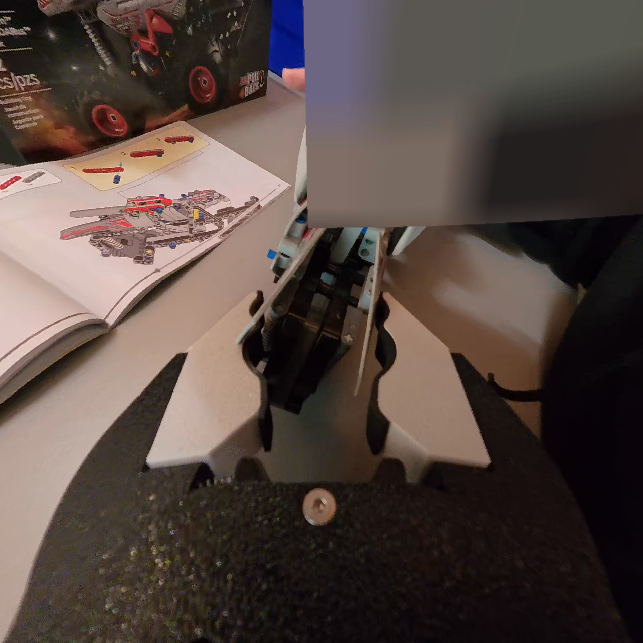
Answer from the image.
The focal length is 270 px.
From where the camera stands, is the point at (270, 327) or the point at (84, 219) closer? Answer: point at (270, 327)
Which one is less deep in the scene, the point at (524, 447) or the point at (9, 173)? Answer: point at (524, 447)
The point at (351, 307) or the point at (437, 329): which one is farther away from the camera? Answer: point at (437, 329)
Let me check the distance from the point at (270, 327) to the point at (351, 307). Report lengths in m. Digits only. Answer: 0.037
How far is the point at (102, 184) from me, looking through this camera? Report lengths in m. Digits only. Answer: 0.199
